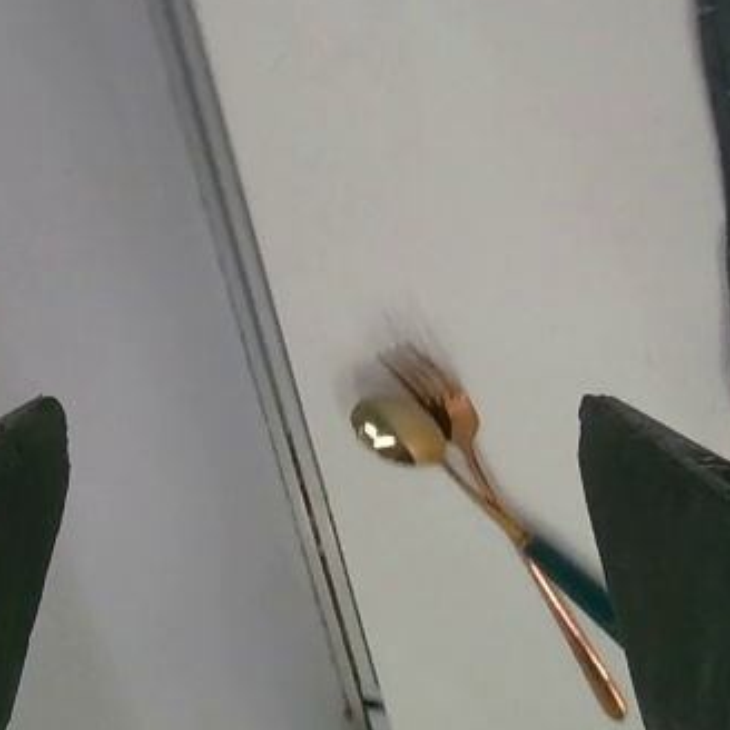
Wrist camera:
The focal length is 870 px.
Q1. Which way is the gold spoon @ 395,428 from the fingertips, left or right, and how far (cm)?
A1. 3.1 centimeters to the right

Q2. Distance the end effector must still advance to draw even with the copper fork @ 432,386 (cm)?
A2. around 15.1 centimeters

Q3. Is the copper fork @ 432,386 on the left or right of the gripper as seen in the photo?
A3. right

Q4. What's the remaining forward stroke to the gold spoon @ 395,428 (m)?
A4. around 0.135 meters

